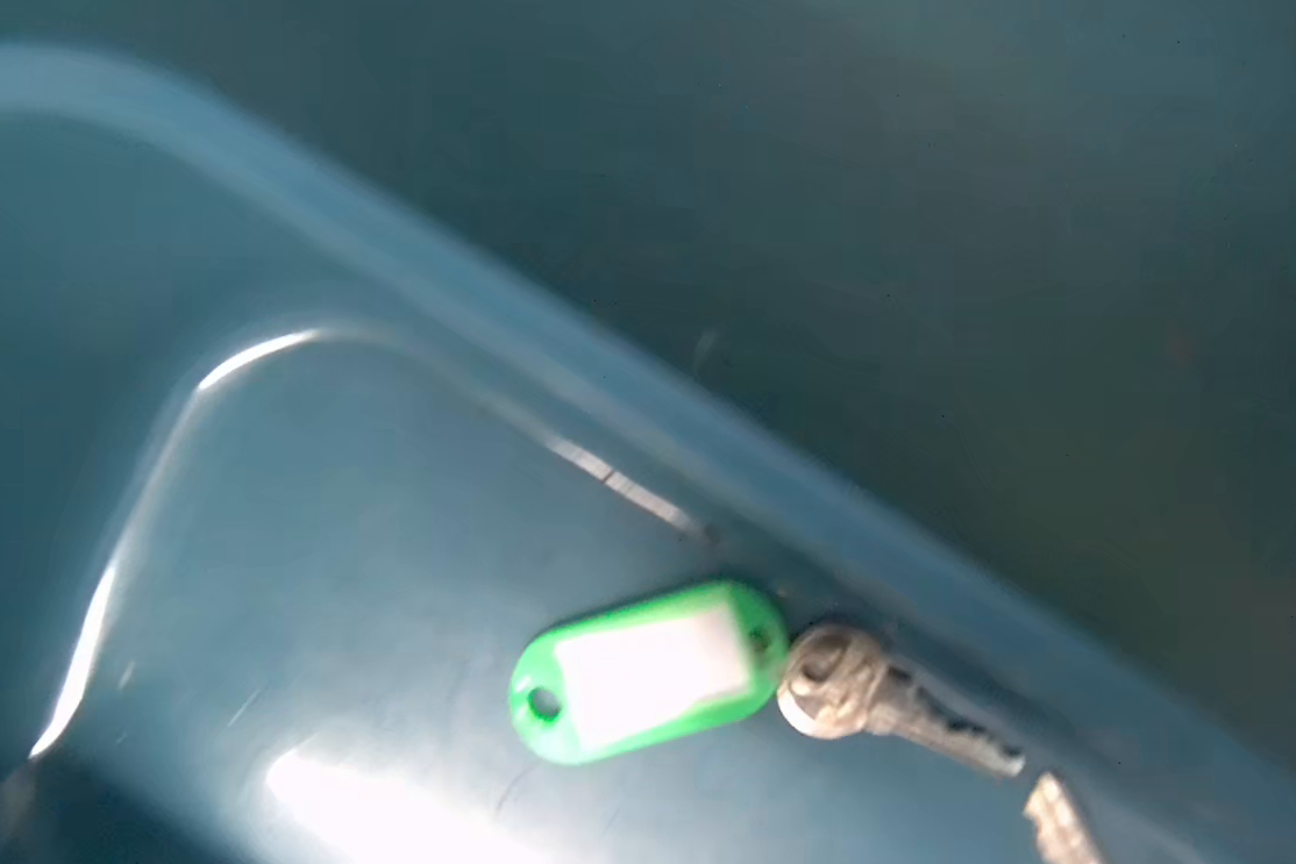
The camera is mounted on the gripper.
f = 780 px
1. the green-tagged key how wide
Somewhere near 23 millimetres.
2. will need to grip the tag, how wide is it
roughly 23 millimetres
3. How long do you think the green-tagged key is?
Approximately 49 millimetres.
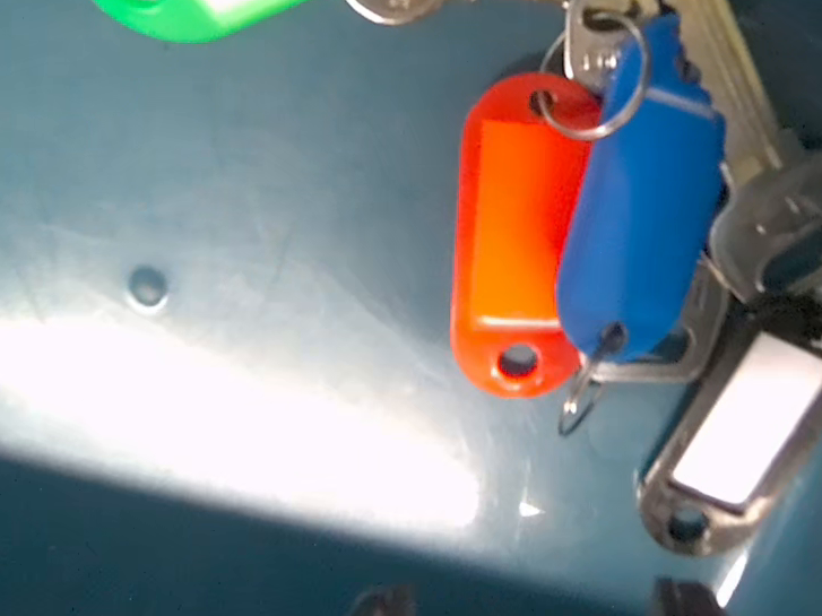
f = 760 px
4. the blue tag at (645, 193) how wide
Somewhere near 21 millimetres.
